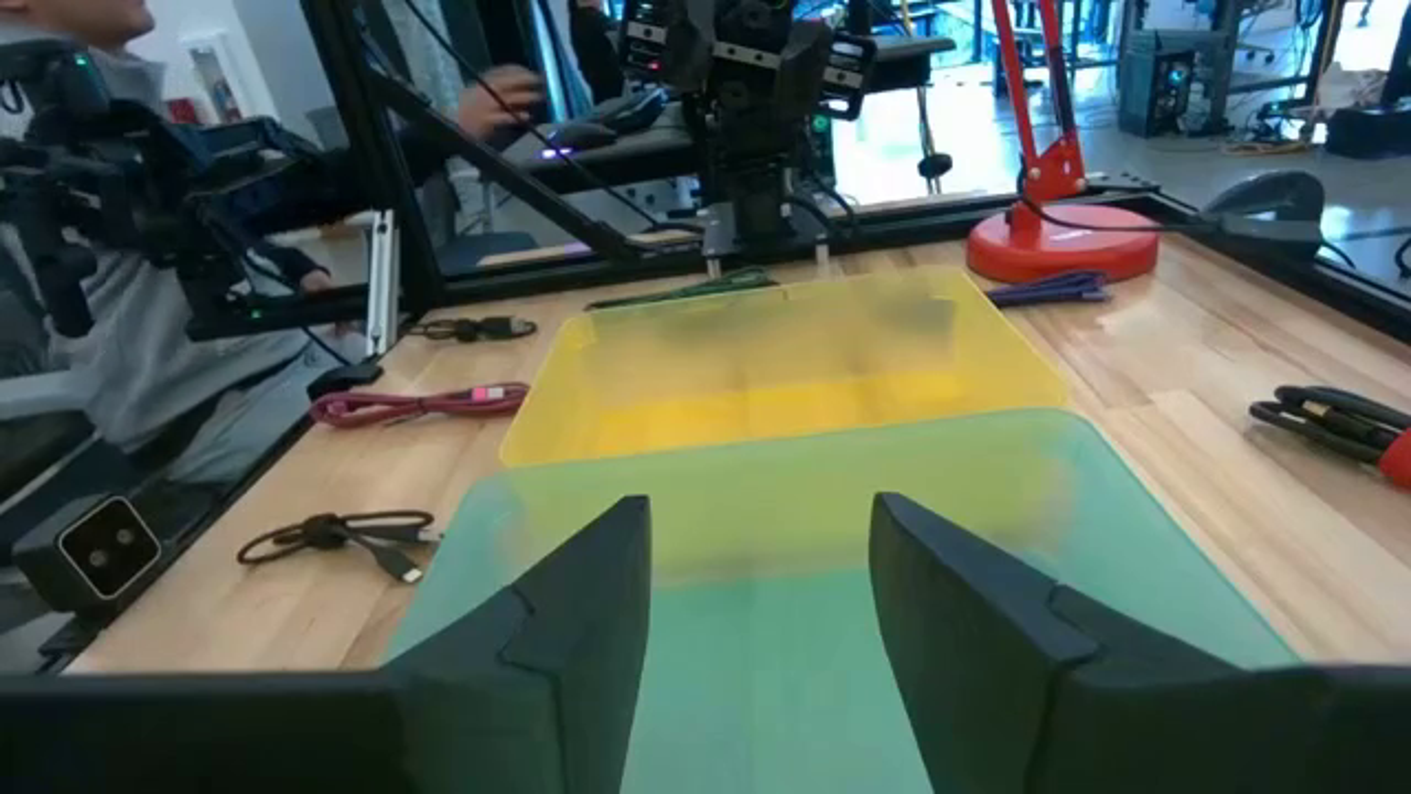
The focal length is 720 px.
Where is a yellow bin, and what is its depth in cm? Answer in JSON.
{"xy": [885, 349], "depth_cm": 46.4}
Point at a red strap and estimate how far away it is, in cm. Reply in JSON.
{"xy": [1394, 464], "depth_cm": 30.8}
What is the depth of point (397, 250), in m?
0.710
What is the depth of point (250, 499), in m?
0.460
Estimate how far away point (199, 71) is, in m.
5.089
